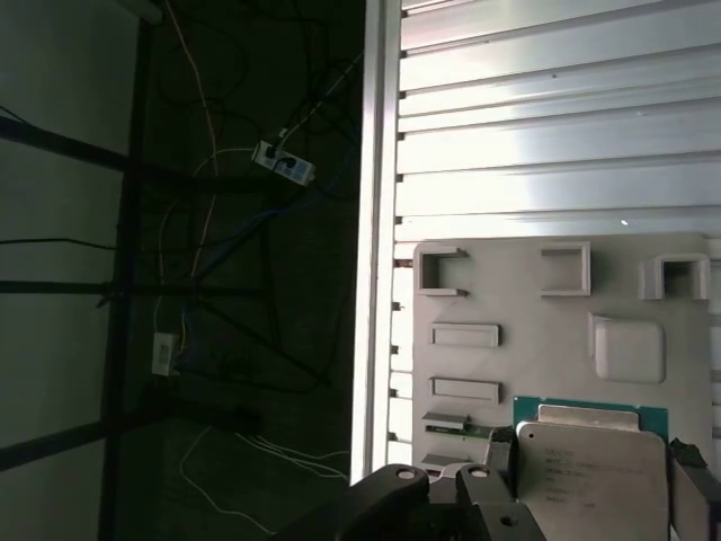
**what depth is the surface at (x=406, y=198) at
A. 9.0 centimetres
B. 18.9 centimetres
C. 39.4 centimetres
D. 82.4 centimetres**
C

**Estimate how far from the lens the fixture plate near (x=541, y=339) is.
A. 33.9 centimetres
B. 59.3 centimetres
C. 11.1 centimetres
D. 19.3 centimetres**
A

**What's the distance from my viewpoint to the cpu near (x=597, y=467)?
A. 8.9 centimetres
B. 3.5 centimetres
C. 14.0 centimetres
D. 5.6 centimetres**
C

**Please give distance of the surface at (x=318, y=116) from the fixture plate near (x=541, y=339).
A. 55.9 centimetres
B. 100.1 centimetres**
B

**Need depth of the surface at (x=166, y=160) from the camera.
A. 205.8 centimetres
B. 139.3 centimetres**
B

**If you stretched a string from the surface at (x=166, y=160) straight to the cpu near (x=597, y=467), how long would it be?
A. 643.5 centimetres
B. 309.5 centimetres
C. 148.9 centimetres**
C

